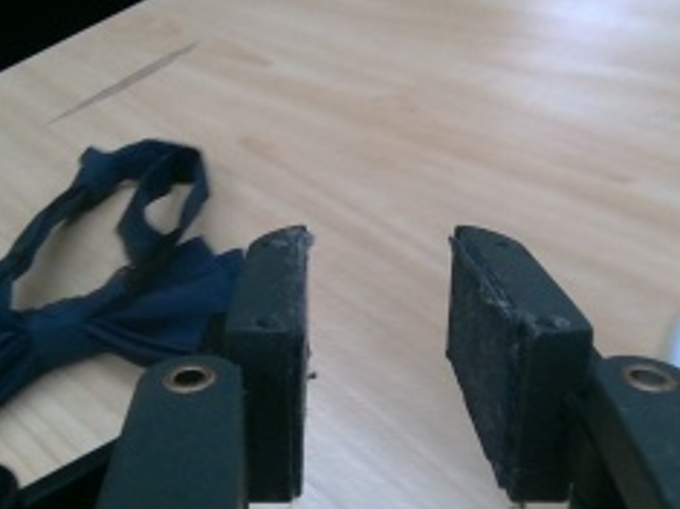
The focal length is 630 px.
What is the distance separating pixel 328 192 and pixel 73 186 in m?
0.097

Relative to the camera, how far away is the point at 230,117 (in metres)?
0.281

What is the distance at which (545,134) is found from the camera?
0.820ft

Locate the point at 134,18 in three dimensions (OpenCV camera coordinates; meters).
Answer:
(-0.121, -0.139, 0.367)

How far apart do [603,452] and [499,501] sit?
9.3 cm

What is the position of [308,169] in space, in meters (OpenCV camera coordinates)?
(-0.013, -0.034, 0.249)

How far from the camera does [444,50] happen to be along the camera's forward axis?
0.996ft

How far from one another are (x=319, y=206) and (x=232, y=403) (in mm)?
170

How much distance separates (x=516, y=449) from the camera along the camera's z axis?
0.079 metres

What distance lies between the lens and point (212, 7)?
36.6 cm

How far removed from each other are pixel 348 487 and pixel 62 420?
85 millimetres

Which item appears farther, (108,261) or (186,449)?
(108,261)

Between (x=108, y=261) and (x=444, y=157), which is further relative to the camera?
(x=444, y=157)

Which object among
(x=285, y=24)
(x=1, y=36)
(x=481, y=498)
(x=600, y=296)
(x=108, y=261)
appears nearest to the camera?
(x=481, y=498)

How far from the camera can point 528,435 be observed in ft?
0.257

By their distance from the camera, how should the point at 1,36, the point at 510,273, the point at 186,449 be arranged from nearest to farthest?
the point at 186,449, the point at 510,273, the point at 1,36

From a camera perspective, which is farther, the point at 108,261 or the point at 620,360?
the point at 108,261

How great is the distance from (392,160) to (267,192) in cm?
5.0

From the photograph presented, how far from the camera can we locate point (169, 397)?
66mm

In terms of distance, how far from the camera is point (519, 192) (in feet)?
0.748

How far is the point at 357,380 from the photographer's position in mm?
179

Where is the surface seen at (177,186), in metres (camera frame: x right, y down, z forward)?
(-0.064, -0.027, 0.248)

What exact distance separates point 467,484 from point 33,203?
198mm
